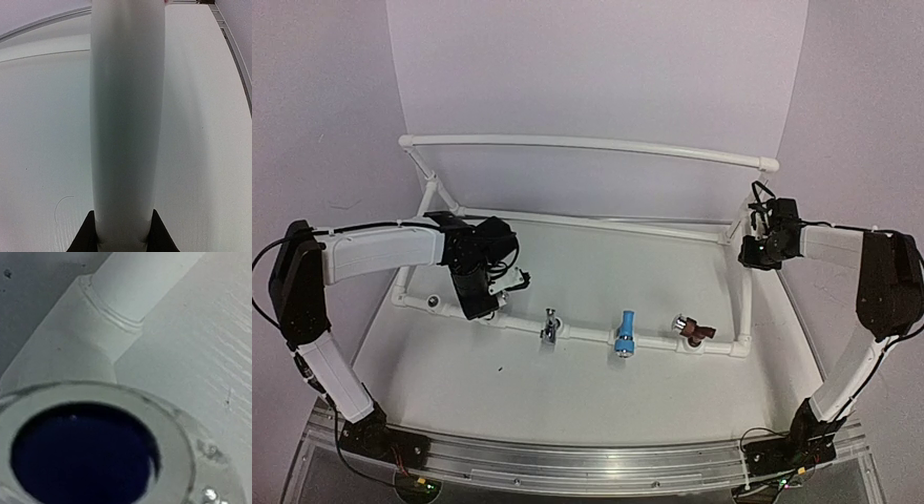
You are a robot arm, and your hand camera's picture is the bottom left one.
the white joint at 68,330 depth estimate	0.147 metres
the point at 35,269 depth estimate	0.165 metres
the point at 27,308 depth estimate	0.174 metres
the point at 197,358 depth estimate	0.166 metres
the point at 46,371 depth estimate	0.140 metres
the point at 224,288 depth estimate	0.151 metres
